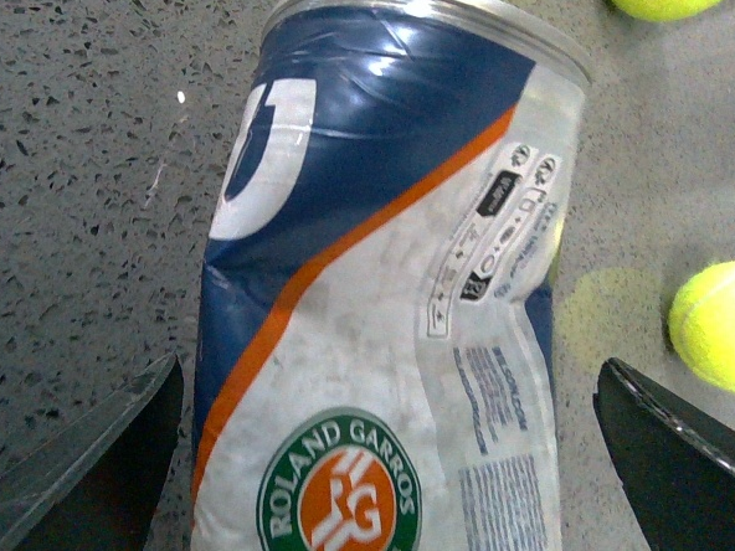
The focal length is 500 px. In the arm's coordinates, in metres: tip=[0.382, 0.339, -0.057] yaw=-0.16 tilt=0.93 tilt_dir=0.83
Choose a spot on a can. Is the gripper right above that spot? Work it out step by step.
Can: at (375, 405)
Spot straight below the gripper: (380, 369)
Gap right in the image ~ -0.012 m
Gap up in the image ~ -0.006 m
Image right, in the arm's axes = (cos(yaw), sin(yaw)) = (cos(-0.16), sin(-0.16)) = (0.987, -0.159)
Image up, in the arm's axes = (-sin(yaw), cos(yaw)) = (0.159, 0.987)
Move = gap right * image right + gap up * image up = -0.012 * (0.987, -0.159) + (-0.006) * (0.159, 0.987) = (-0.013, -0.004) m
Goal = tip + move = (0.382, 0.339) + (-0.013, -0.004) = (0.369, 0.335) m
Length of the move = sqrt((-0.013)**2 + (-0.004)**2) = 0.014 m
Lined up (within 0.02 m)? 0.014 < 0.02, so yes
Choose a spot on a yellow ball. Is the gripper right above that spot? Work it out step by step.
Yellow ball: at (704, 314)
Spot straight below the gripper: (380, 369)
Gap right in the image ~ 0.220 m
Gap up in the image ~ 0.028 m
Image right, in the arm's axes = (cos(yaw), sin(yaw)) = (cos(-0.16), sin(-0.16)) = (0.987, -0.159)
Image up, in the arm's axes = (-sin(yaw), cos(yaw)) = (0.159, 0.987)
Move = gap right * image right + gap up * image up = 0.220 * (0.987, -0.159) + 0.028 * (0.159, 0.987) = (0.222, -0.007) m
Goal = tip + move = (0.382, 0.339) + (0.222, -0.007) = (0.604, 0.332) m
Length of the move = sqrt(0.222**2 + (-0.007)**2) = 0.222 m
Lined up (within 0.02 m)? 0.222 >= 0.02, so no
